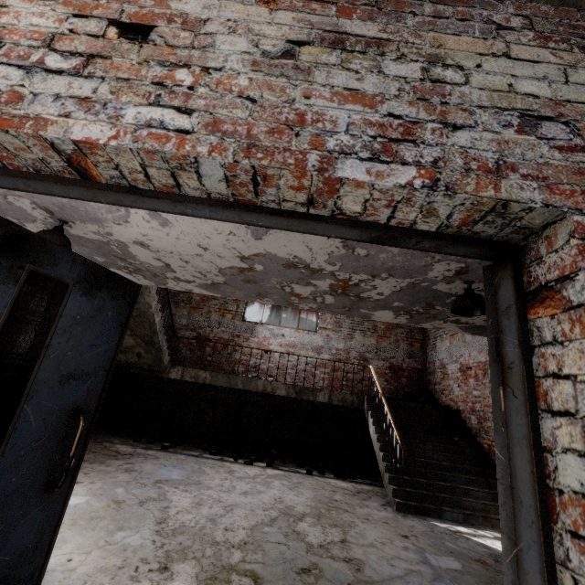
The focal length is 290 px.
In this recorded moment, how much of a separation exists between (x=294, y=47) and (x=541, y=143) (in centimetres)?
90

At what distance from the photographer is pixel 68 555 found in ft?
8.20

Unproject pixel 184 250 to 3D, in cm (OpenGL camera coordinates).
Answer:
(-150, 58, -406)

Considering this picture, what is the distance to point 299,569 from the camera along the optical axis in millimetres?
2812

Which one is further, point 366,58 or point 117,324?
point 117,324

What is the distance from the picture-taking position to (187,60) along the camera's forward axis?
1015mm

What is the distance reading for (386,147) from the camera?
0.92 metres

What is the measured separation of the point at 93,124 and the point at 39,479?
1.87m

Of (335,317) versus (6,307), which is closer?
(6,307)

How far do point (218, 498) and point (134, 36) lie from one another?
5049 millimetres

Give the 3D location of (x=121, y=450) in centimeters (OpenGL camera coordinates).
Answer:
(-345, -317, -588)

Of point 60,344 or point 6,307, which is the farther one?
point 60,344

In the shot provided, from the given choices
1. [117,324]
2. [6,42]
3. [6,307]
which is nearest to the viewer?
[6,42]

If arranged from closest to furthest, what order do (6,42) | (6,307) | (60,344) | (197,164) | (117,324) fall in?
(197,164)
(6,42)
(6,307)
(60,344)
(117,324)

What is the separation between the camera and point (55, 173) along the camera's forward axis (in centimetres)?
107

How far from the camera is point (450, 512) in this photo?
4.89 meters

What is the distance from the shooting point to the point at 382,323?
32.8ft

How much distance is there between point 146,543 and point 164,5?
4047 mm

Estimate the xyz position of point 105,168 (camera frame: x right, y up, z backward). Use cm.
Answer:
(-64, 42, -100)

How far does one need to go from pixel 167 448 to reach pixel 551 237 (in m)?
7.57

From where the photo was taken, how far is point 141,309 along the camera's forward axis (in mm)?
6496

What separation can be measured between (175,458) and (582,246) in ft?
22.7

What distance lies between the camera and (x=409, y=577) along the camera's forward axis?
2982 millimetres
